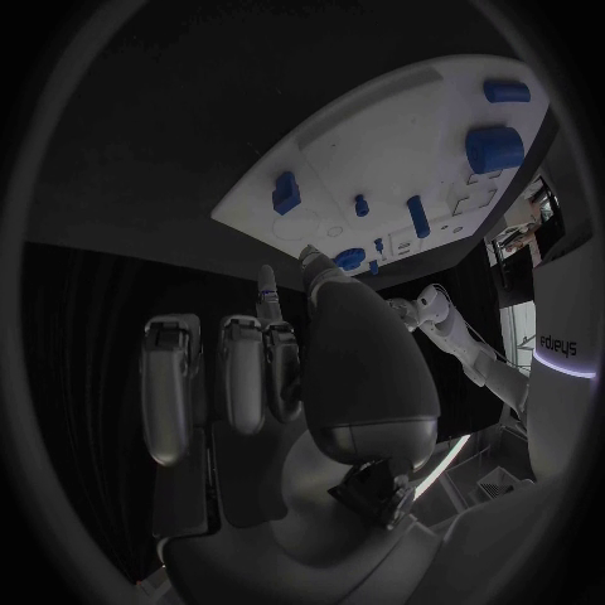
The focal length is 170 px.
deeper object, the point at column 415, row 267 vs the point at column 175, row 219: the point at column 415, row 267
measured depth of the point at column 264, row 227: 8 inches
greater camera distance (the point at column 177, row 175, the point at column 260, row 260): the point at column 260, row 260
the point at column 344, row 252 camera depth: 12 inches
